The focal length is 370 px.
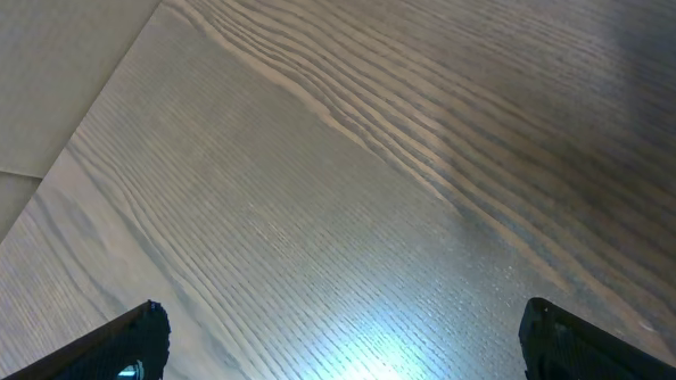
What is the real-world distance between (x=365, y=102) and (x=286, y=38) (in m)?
0.100

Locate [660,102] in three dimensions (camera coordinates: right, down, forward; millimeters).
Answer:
(185, -50, 211)

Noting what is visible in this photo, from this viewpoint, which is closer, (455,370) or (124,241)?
(455,370)

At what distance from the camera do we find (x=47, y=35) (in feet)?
1.111

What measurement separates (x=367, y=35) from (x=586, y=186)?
0.185m

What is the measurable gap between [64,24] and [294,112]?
0.802 feet

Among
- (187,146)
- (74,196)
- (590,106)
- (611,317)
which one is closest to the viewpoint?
(611,317)

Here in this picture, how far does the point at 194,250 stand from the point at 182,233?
20 mm

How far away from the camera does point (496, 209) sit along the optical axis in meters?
0.233

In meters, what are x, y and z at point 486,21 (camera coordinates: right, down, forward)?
(0.103, -0.117, 0.256)

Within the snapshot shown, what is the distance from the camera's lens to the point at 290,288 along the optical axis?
276mm

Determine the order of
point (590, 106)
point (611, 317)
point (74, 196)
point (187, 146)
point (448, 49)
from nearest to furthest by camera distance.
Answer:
1. point (611, 317)
2. point (590, 106)
3. point (448, 49)
4. point (187, 146)
5. point (74, 196)

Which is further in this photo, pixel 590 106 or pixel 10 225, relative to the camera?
pixel 10 225

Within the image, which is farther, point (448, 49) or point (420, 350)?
point (448, 49)

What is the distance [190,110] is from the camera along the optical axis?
34.3 centimetres

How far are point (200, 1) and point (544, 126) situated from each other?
0.330 m

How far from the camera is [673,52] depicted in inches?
8.37

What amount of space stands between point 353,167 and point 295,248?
0.246 feet

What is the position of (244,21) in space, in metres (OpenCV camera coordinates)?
(-0.086, -0.155, 0.337)

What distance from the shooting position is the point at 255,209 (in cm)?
29.9

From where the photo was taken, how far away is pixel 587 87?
22.6 centimetres

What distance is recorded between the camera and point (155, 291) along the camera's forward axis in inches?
12.72

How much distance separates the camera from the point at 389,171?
26.3 cm
